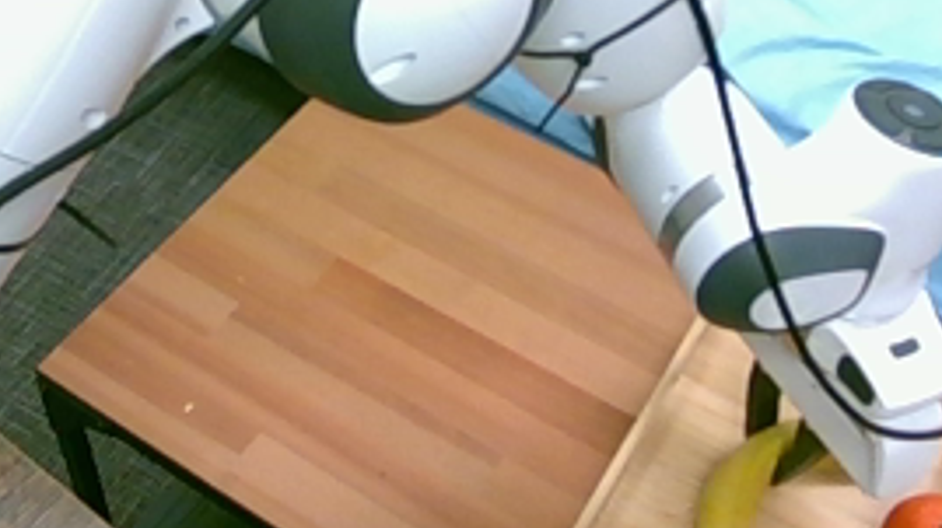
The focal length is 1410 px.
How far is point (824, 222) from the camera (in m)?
0.776
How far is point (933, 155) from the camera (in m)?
0.773
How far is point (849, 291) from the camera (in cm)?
79.1
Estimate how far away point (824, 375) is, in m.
0.919
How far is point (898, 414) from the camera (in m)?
0.858
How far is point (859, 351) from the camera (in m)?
0.854
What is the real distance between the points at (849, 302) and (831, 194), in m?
0.068
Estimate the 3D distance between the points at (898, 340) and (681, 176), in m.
0.179
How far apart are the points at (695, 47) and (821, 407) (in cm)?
42.5
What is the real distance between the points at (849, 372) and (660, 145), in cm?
18.9
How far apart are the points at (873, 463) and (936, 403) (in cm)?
5.6
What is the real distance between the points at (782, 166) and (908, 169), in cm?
6.6
